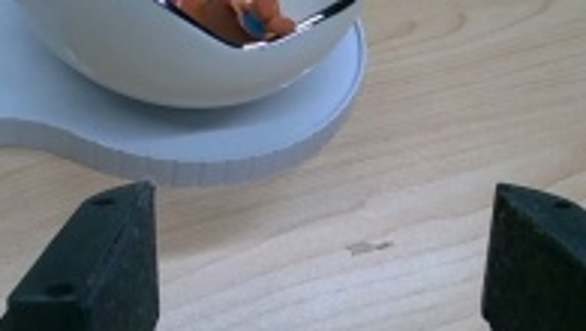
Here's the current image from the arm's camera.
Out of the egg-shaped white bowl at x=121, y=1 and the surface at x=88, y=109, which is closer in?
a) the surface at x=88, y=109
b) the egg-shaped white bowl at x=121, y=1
b
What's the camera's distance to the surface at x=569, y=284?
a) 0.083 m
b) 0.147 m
a
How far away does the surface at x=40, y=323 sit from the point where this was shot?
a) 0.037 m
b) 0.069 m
b
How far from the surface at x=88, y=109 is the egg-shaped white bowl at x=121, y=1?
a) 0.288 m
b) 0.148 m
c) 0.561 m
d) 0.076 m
d
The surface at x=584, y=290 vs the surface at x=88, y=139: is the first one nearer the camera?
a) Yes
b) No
a
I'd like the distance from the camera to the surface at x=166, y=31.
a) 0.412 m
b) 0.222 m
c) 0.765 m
b
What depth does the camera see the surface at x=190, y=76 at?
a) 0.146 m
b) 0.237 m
b
